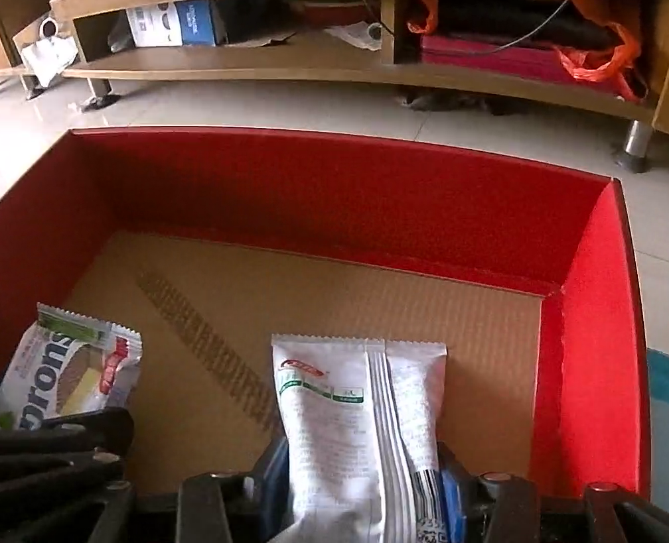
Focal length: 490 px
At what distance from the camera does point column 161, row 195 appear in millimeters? About 252 mm
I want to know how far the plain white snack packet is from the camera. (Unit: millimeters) About 118 mm
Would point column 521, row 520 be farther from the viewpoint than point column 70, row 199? Nope
